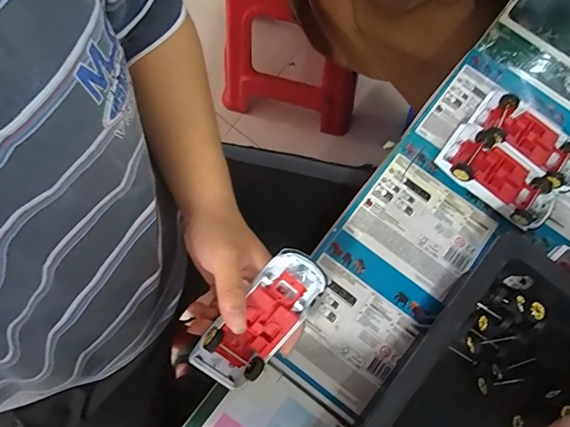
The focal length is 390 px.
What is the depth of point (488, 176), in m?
0.398
